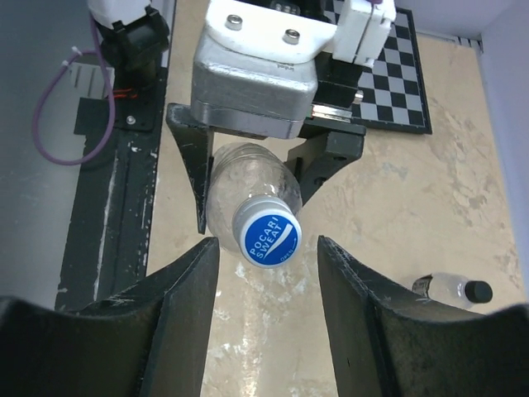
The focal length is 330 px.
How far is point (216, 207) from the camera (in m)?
0.20
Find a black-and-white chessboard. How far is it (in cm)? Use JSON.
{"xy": [393, 105], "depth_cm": 64.8}
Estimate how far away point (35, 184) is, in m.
0.47
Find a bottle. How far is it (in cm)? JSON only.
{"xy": [267, 225], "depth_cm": 14.4}
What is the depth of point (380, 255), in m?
0.57
